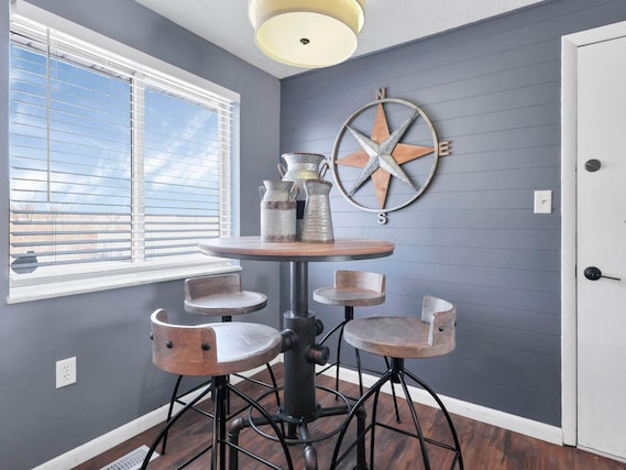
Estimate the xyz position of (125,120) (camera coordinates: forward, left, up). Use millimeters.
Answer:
(2011, 1062, 652)

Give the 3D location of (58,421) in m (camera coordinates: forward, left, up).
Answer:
(1.65, 1.17, -0.86)

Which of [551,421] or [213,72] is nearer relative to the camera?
[551,421]

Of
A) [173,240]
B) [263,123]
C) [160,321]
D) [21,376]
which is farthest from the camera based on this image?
[263,123]

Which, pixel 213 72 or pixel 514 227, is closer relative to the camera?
pixel 514 227

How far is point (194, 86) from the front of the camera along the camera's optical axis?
2.31 m

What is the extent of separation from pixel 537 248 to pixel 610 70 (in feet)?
3.13

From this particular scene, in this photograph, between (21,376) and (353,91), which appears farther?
(353,91)

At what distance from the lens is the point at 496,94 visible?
6.45 feet

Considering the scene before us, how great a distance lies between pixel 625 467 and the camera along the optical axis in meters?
1.63

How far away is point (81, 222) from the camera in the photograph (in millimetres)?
1810

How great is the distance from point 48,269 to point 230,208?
46.8 inches

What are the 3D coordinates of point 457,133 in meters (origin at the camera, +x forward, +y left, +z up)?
(2.10, -0.90, 0.63)

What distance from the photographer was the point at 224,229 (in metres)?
2.63

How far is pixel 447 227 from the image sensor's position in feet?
7.06

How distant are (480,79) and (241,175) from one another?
1.73m

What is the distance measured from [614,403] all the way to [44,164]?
3.01 metres

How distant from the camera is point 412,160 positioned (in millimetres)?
2269

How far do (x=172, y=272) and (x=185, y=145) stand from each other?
2.79 ft

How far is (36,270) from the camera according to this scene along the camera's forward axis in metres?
1.69

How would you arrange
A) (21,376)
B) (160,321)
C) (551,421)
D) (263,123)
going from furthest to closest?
(263,123) > (551,421) > (21,376) > (160,321)

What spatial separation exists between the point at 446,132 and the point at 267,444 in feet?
6.84

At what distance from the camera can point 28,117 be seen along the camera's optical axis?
1618 millimetres
